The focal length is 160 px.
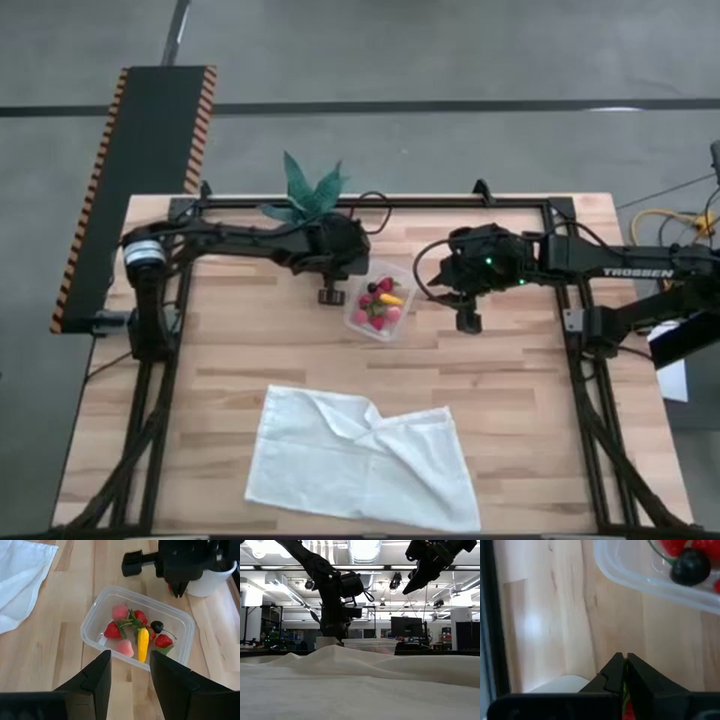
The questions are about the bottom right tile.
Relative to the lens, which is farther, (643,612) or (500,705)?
(643,612)

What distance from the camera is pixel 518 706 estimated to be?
3.6 centimetres

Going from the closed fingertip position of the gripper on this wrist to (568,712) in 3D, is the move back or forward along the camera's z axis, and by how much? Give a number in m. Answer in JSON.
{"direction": "back", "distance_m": 0.072}

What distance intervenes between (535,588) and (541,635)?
5.2 cm

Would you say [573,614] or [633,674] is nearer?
[633,674]

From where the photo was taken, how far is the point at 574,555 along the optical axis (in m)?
0.160

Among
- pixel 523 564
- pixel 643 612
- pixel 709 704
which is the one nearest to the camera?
pixel 709 704

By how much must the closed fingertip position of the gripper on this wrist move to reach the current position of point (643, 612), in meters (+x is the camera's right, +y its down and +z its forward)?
(0.020, -0.035, 0.027)

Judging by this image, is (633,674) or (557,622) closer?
(633,674)

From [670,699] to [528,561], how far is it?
194 mm

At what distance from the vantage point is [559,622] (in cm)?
17.7

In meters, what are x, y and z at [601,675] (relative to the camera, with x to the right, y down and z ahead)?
(0.001, 0.020, 0.072)

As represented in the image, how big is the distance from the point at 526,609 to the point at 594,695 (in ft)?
0.595

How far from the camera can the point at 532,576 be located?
183 mm

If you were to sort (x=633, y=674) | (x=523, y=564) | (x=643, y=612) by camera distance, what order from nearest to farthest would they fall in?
1. (x=633, y=674)
2. (x=643, y=612)
3. (x=523, y=564)

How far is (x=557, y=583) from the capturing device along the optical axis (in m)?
0.172

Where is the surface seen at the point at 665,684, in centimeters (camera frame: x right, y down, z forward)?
(2.6, 2.2, 6.2)

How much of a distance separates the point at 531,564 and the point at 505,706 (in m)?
0.178

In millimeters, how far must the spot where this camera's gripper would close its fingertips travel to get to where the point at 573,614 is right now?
83

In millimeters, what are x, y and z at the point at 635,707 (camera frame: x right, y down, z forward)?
(18, 39, 79)

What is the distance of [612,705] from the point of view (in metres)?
0.035

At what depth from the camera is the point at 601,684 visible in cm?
6.4

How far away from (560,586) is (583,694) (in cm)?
15.2

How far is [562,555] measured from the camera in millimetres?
164

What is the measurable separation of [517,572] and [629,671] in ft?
0.571

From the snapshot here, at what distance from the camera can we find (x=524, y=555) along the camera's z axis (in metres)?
0.184
